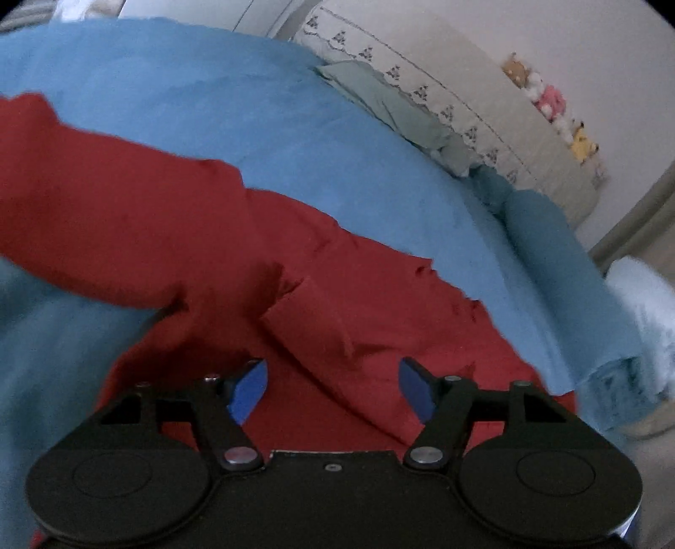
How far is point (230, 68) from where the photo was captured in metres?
0.434

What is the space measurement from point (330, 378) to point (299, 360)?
0.021 meters

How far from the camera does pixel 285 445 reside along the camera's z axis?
0.466ft

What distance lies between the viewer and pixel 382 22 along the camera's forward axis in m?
1.020

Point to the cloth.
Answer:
(210,236)

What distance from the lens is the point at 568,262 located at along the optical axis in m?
0.692

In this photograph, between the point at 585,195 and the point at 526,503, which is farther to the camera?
the point at 585,195

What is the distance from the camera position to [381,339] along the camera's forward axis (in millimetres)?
226

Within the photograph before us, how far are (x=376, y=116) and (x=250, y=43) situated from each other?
0.469 meters

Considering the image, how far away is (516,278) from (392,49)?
44.52 inches

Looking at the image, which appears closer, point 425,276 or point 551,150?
point 425,276

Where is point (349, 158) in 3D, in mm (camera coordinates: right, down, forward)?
(21, -206, 472)

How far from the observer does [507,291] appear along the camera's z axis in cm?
57.7

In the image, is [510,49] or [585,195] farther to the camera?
[585,195]

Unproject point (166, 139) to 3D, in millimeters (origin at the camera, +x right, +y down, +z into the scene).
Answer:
(-157, -135, 233)

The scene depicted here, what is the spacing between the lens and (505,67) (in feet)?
3.527

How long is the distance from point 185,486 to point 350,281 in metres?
0.217

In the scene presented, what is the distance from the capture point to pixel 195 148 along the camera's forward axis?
25.2cm
